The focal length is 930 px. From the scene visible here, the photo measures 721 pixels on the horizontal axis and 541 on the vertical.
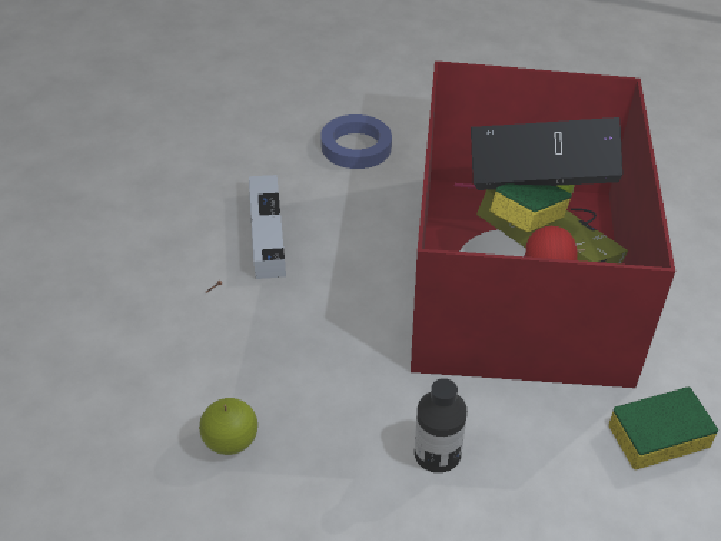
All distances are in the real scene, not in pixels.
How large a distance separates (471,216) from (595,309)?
37.5 cm

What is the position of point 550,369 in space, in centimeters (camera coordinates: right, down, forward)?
(24.6, 12.9, 118.5)

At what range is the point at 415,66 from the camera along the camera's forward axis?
173.0 cm

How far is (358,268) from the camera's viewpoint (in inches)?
53.33

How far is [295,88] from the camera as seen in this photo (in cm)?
167.5

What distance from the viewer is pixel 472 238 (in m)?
1.396

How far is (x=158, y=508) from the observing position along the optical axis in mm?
1081

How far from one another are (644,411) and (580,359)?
104 mm

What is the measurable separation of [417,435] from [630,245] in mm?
432

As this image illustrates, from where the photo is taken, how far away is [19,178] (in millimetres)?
1494

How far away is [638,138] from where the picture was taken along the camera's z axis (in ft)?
4.186

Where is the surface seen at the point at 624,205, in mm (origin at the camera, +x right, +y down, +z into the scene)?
(389, -97, 1339)

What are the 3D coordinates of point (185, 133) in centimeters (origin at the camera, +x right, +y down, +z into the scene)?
(-28.5, -22.4, 157.7)

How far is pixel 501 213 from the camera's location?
1192 millimetres

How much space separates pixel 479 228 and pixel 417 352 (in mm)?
302

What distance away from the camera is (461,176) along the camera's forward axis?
1.480 m

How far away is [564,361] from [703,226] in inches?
16.48

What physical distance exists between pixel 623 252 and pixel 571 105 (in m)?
0.268
